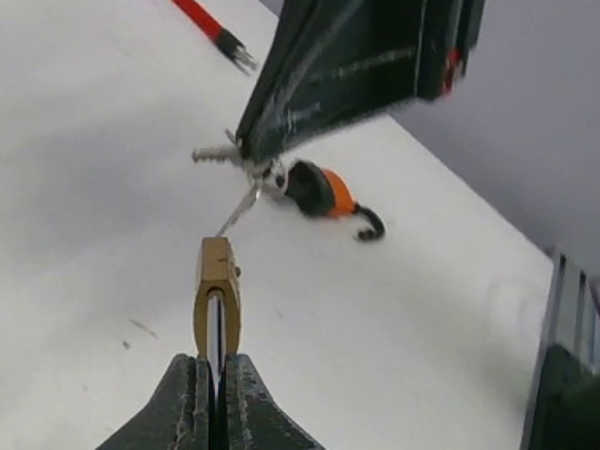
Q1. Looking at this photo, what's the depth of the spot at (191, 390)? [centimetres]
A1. 11.1 centimetres.

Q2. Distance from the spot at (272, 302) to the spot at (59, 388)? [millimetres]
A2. 158 millimetres.

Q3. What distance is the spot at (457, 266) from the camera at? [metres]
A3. 0.574 metres.

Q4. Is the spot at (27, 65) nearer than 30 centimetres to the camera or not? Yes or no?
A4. No.

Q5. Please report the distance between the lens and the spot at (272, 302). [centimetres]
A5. 38.8 centimetres.

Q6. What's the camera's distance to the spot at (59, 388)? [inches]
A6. 10.2 inches.

